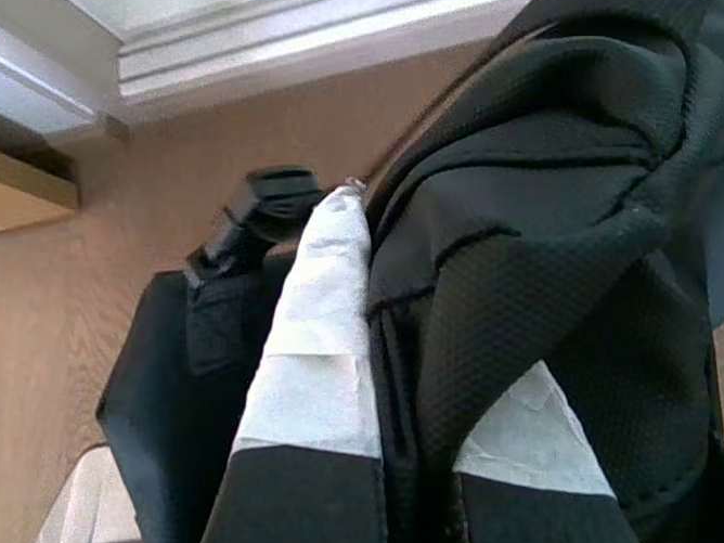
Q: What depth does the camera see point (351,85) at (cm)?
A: Roughly 95 centimetres from the viewpoint.
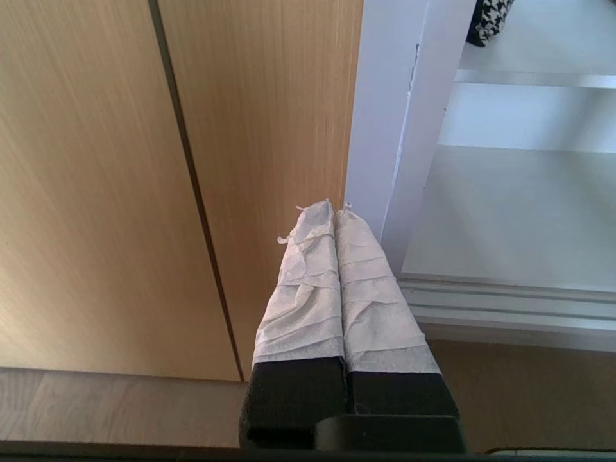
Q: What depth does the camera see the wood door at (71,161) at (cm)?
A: Roughly 41 centimetres from the viewpoint.
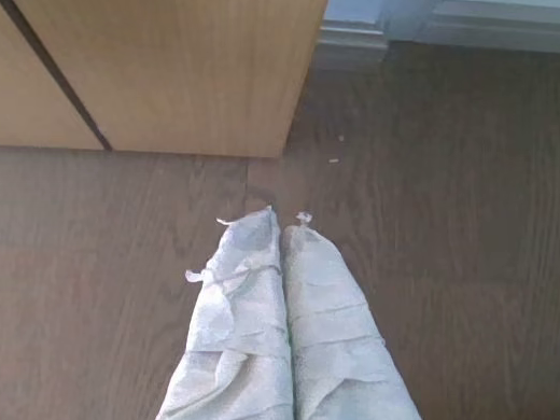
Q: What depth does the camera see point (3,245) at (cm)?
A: Roughly 63 centimetres from the viewpoint.
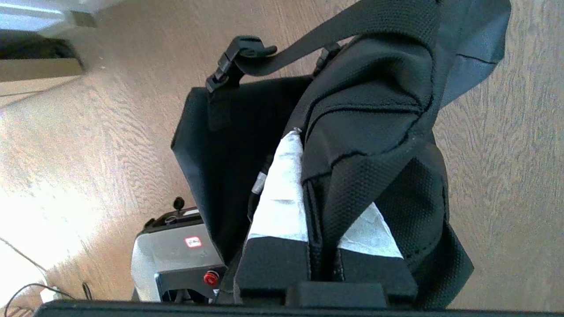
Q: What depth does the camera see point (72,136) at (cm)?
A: Roughly 82 centimetres from the viewpoint.
